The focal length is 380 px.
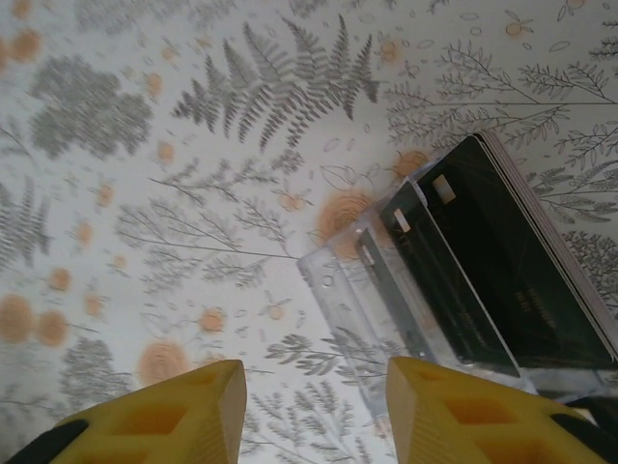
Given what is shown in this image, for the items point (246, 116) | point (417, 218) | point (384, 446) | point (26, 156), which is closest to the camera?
point (417, 218)

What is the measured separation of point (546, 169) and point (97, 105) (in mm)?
336

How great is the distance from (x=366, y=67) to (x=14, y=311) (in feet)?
1.12

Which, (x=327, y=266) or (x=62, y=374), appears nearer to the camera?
(x=327, y=266)

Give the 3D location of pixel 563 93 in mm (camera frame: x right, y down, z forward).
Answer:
(154, -85, 229)

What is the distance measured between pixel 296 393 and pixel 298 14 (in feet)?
0.88

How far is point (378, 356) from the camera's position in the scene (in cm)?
24.2

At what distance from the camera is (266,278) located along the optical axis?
26.3 cm

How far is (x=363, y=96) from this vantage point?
0.26m

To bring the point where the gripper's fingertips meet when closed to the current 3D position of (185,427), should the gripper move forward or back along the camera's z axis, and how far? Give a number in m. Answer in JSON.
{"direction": "back", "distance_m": 0.032}

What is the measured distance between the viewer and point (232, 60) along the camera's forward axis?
0.28 m

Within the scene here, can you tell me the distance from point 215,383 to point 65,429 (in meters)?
0.03

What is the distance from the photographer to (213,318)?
0.885 feet

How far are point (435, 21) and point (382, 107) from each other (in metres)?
0.07

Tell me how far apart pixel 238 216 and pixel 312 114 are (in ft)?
0.29

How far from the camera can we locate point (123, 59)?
0.31 meters

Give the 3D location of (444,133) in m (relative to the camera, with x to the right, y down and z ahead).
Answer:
(0.086, -0.063, 0.243)

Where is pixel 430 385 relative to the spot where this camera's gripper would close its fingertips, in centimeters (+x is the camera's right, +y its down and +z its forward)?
(2.2, -0.5, -1.9)

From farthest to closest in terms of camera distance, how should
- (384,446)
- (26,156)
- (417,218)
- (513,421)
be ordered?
1. (26,156)
2. (384,446)
3. (417,218)
4. (513,421)

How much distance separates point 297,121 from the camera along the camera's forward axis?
26.7 centimetres

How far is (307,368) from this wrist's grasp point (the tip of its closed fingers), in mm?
168

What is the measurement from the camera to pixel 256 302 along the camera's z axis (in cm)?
26.4

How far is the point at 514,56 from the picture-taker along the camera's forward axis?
0.24 meters

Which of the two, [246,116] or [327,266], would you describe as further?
[246,116]

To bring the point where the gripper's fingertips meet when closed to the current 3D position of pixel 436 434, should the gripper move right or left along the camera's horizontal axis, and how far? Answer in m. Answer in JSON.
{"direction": "right", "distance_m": 0.019}

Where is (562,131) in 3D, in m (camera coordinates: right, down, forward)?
(0.153, -0.061, 0.227)

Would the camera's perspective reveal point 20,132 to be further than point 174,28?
Yes
